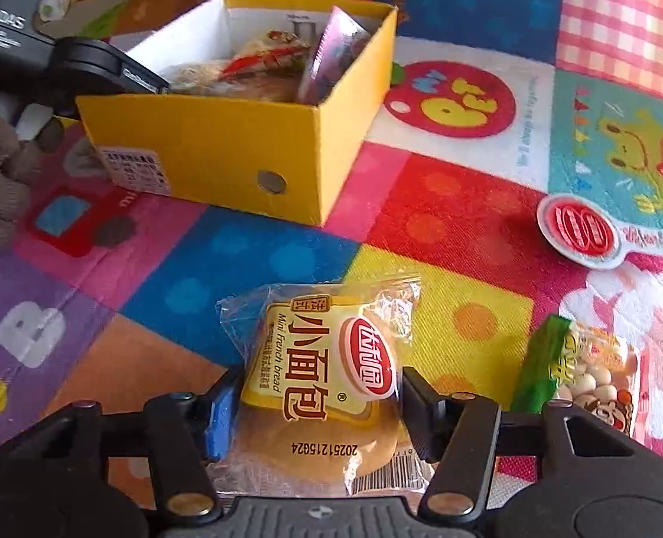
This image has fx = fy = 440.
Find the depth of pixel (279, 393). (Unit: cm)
11.9 centimeters
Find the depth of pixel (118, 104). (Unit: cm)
21.8 centimeters
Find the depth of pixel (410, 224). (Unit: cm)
25.6 centimeters
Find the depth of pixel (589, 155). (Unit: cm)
30.4 centimeters
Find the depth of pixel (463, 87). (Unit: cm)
36.5 centimeters
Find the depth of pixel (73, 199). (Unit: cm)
27.4 centimeters
